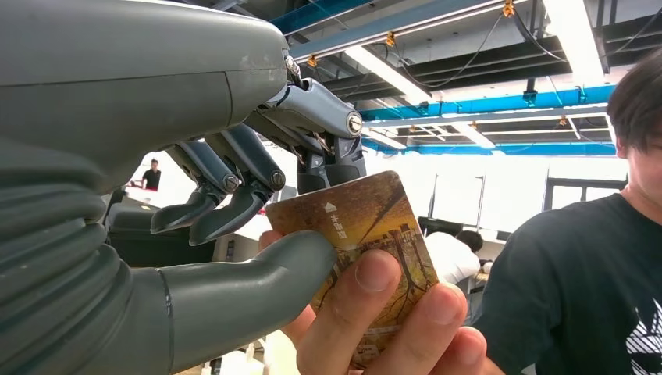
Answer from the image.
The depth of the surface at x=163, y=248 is 69.2 cm.
